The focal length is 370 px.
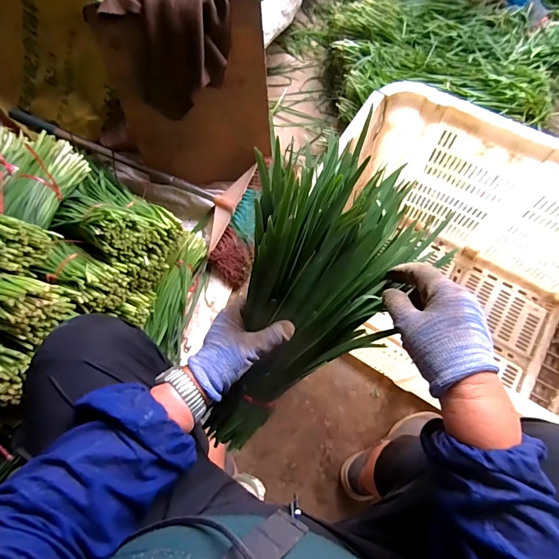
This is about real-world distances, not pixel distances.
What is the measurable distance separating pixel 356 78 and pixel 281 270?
2.745 feet

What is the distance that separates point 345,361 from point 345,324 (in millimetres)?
464

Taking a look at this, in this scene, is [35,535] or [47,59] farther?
[47,59]

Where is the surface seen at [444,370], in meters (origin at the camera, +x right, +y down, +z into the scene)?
(0.141, 0.077, 0.318)

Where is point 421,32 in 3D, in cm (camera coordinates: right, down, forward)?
(42.5, -74.0, 109.5)

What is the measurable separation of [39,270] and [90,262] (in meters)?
0.091

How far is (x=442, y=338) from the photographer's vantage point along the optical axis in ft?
1.066

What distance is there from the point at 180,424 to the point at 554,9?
1.742 meters

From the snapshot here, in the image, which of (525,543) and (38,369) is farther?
(38,369)

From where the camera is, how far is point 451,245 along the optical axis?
0.976m

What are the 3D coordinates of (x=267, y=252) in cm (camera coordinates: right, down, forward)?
(-1.2, -2.8, 36.6)

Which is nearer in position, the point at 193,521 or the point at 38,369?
the point at 193,521

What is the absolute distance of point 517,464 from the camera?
0.929 feet

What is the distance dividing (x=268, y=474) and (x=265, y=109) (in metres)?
0.840

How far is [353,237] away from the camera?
40.1 centimetres

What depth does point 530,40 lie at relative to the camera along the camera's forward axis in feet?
3.833

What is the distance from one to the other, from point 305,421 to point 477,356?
574 millimetres

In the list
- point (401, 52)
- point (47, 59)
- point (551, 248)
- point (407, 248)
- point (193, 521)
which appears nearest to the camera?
point (193, 521)

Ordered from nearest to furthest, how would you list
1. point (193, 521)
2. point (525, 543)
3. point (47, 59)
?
point (525, 543)
point (193, 521)
point (47, 59)

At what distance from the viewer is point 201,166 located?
101.6cm

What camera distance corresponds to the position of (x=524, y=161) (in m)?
0.696

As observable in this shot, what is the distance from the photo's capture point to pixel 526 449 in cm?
29.5

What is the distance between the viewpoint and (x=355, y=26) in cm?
106.8
